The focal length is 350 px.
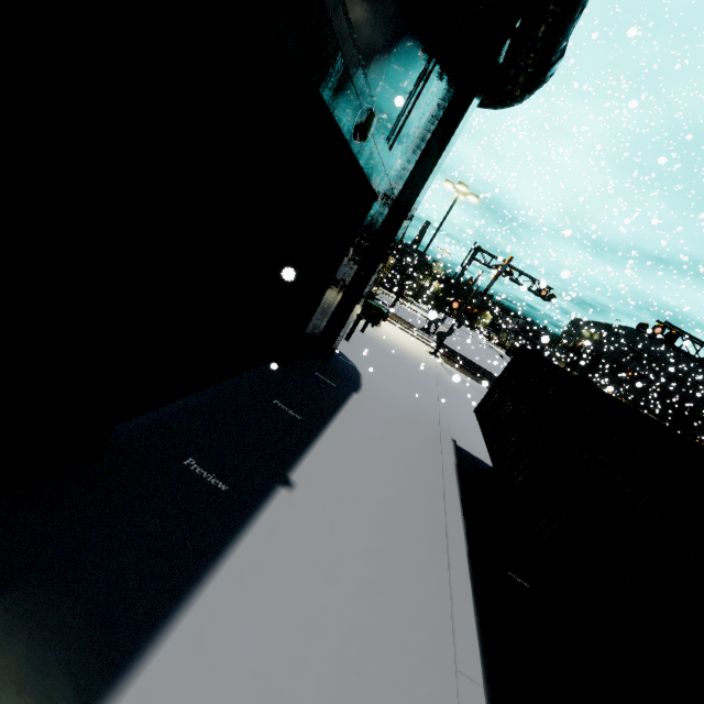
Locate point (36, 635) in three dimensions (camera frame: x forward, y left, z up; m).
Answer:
(2.39, 2.14, -1.92)

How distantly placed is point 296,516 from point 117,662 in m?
2.26

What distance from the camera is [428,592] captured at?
4574mm

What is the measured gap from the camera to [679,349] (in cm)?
2077

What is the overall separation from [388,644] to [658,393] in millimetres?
74759

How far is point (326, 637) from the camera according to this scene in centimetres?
338

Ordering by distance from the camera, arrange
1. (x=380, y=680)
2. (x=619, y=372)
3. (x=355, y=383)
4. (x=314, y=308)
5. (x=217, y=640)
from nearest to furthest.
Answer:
(x=217, y=640), (x=380, y=680), (x=314, y=308), (x=355, y=383), (x=619, y=372)

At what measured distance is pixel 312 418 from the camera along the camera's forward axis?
23.2ft

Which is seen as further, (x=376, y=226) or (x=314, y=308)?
(x=376, y=226)

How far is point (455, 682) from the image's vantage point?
367 centimetres

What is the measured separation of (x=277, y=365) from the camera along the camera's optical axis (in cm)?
848

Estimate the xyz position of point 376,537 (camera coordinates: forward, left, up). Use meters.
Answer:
(4.99, -0.35, -2.63)

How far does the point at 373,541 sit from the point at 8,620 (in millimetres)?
3710

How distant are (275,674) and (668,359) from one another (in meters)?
75.6

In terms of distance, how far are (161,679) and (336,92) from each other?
5660mm

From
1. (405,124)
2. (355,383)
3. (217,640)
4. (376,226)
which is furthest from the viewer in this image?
(355,383)

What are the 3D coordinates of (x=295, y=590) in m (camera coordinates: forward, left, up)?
(3.64, 0.59, -2.46)

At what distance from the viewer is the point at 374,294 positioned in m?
25.7

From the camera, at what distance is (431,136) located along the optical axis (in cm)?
891

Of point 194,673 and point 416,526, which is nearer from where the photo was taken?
point 194,673

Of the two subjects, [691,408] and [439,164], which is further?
[691,408]

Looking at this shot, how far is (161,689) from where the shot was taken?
2473 millimetres

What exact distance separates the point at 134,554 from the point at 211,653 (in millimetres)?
1073
